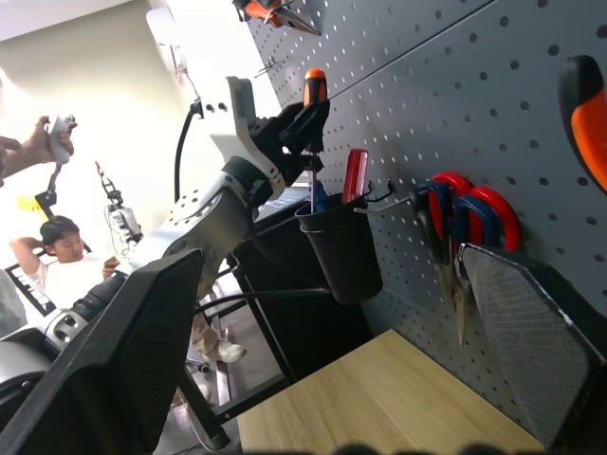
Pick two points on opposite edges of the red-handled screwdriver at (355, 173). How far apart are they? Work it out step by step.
Actual size ≈ 5.4 cm
Edge pixels: (352, 200), (359, 148)
Size in the image = √((359 − 352)² + (200 − 148)²) = 52 px
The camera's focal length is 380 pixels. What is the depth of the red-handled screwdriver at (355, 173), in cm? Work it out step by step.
Depth = focal length × actual size ÷ size in the image = 380 × 5.4 ÷ 52 = 39.5 cm
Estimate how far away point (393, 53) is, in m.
0.297
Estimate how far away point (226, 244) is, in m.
0.311
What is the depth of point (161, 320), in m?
0.075
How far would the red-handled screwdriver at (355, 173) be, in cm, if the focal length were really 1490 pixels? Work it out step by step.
Depth = focal length × actual size ÷ size in the image = 1490 × 5.4 ÷ 52 = 154.7 cm
